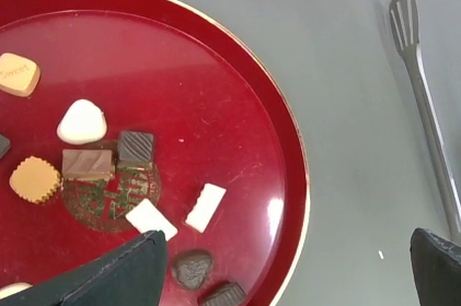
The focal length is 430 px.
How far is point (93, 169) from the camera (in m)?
0.304
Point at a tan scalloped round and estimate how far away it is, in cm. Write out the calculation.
Position in the image: (35, 179)
Endpoints: (19, 196), (51, 164)
Apparent span = sqrt((51 - 19)^2 + (196 - 164)^2) = 45 px
Physical span: about 2.9 cm
Depth = focal length * physical span / apparent span = 430 * 2.9 / 45 = 27.7 cm
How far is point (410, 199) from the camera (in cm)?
41.7
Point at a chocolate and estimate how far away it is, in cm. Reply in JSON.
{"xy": [151, 219], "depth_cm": 31.5}
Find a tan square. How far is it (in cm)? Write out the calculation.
Position in the image: (15, 73)
Endpoints: (9, 93), (21, 57)
Apparent span = sqrt((21 - 9)^2 + (93 - 57)^2) = 38 px
Physical span: about 2.7 cm
Depth = focal length * physical span / apparent span = 430 * 2.7 / 38 = 30.6 cm
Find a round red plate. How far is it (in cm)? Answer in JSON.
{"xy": [225, 86], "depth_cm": 36.2}
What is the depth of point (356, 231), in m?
0.392
